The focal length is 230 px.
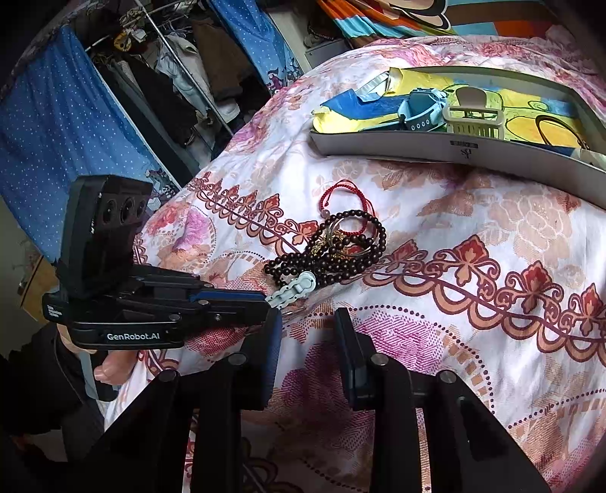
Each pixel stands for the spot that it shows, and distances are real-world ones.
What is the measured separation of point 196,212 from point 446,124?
0.32m

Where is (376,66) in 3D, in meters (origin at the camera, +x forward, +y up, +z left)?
(0.347, 0.396, -0.151)

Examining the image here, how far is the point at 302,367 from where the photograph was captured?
115mm

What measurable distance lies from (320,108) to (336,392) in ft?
1.01

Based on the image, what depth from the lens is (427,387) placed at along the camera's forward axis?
63 mm

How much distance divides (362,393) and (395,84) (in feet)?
1.42

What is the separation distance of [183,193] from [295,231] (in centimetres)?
32.8

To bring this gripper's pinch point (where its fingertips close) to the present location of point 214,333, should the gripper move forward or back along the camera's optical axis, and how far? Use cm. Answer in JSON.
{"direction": "forward", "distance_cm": 2.5}

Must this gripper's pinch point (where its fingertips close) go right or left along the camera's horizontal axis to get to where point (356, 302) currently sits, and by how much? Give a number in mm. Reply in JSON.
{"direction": "right", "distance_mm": 29}

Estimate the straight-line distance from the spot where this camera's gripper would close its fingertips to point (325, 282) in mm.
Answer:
47

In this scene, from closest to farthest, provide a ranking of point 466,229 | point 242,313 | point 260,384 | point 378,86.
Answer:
1. point 260,384
2. point 466,229
3. point 242,313
4. point 378,86

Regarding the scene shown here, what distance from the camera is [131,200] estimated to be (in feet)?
0.44

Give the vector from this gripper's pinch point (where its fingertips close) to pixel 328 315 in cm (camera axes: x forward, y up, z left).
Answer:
(0.0, 0.3, -1.3)

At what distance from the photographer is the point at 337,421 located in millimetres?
102

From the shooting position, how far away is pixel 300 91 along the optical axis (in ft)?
1.34

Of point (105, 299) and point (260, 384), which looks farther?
point (105, 299)

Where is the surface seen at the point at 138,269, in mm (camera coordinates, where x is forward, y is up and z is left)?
(170, -11, 148)

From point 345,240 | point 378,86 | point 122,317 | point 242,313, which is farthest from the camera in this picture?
point 378,86

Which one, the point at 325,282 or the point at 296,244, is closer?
the point at 325,282

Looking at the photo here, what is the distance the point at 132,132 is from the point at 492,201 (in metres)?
1.08

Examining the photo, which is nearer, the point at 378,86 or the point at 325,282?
the point at 325,282

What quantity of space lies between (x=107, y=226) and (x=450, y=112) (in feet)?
0.95

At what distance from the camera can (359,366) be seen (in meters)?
0.07

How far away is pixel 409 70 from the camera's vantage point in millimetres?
274

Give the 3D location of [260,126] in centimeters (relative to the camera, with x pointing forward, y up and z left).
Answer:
(44.1, 28.1, 9.5)

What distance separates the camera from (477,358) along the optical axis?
8.6 centimetres

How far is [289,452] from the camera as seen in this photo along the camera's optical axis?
0.10 meters
